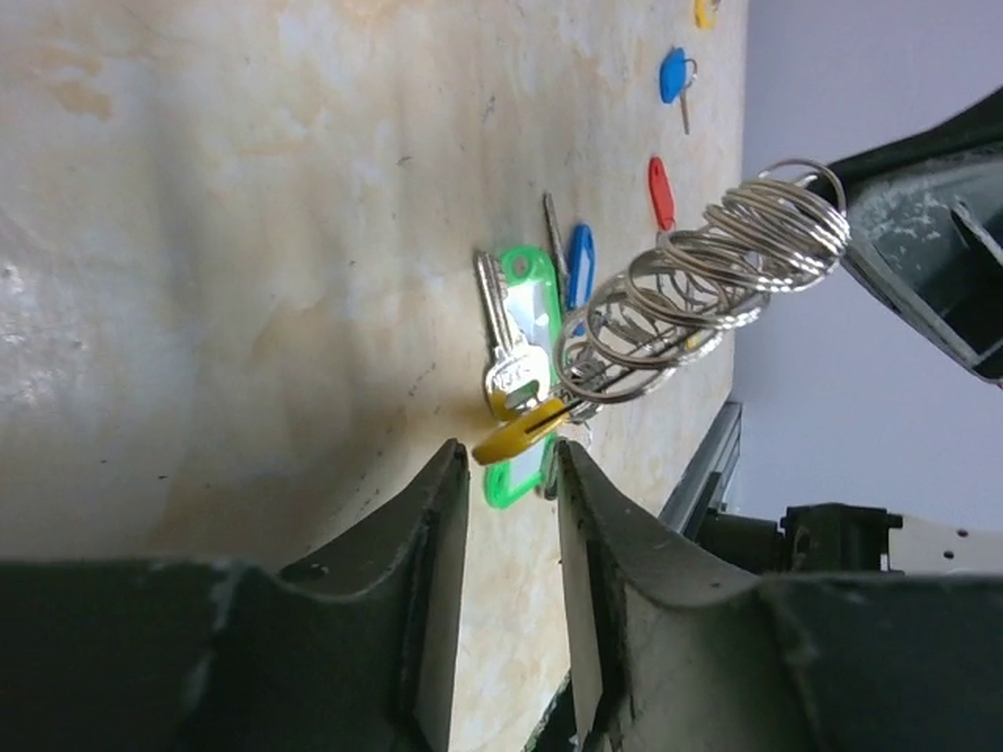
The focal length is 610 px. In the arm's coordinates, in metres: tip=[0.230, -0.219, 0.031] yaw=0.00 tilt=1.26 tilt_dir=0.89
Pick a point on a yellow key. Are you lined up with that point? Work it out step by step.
Yellow key: pixel (535, 423)
Going straight down, the gripper lands at: (511, 455)
Offset right in the image ≈ 0.002 m
Offset up in the image ≈ 0.008 m
Image right, in the arm's axes = (cos(yaw), sin(yaw)) = (cos(0.00), sin(0.00)) = (1.000, 0.000)
Image up, in the arm's axes = (-sin(yaw), cos(yaw)) = (0.000, 1.000)
Move = offset right × image right + offset up × image up = 0.002 × (1.000, 0.000) + 0.008 × (0.000, 1.000) = (0.002, 0.008) m
Target = tip + move = (0.230, -0.219) + (0.002, 0.008) = (0.232, -0.211) m
Length of the move = √(0.002² + 0.008²) = 0.008 m
Lined up (within 0.02 m)? 0.008 < 0.02, so yes
